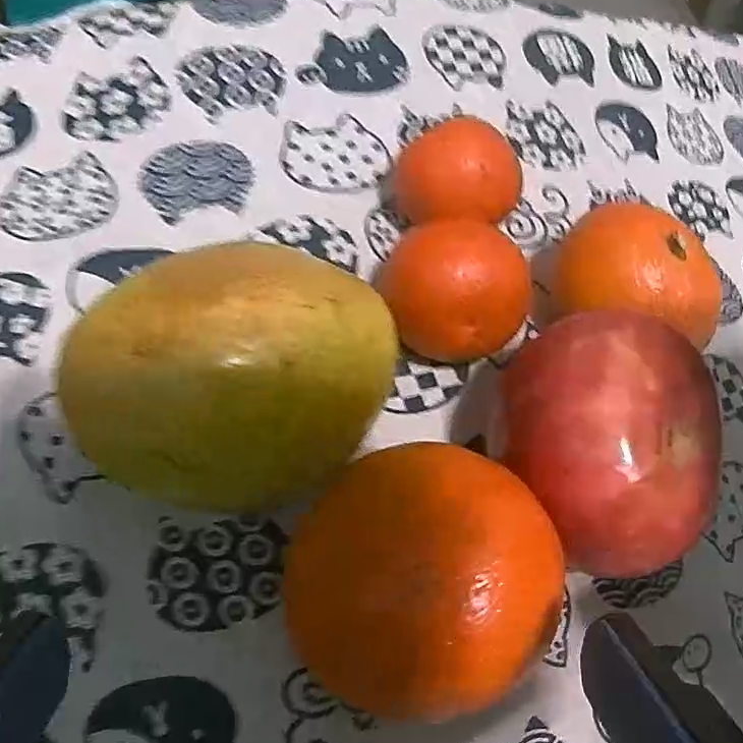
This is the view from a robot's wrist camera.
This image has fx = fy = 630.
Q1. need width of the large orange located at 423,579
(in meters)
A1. 0.063 m

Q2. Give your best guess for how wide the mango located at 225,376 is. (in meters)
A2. 0.069 m

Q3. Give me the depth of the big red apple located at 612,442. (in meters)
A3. 0.135 m

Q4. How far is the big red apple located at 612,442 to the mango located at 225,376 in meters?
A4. 0.089 m

